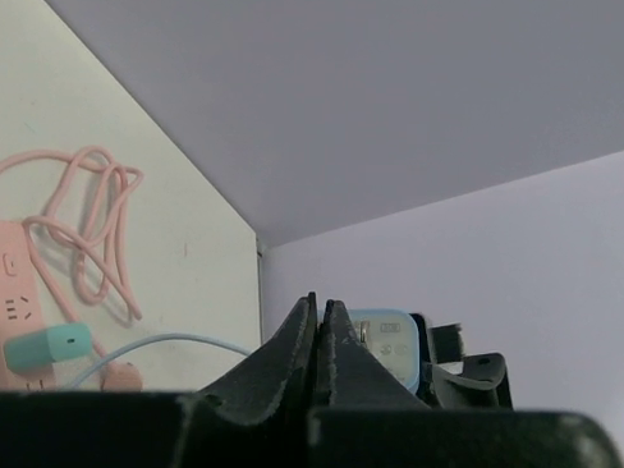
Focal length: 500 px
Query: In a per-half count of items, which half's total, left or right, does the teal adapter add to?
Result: Left.
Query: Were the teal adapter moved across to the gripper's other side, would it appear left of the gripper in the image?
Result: No.
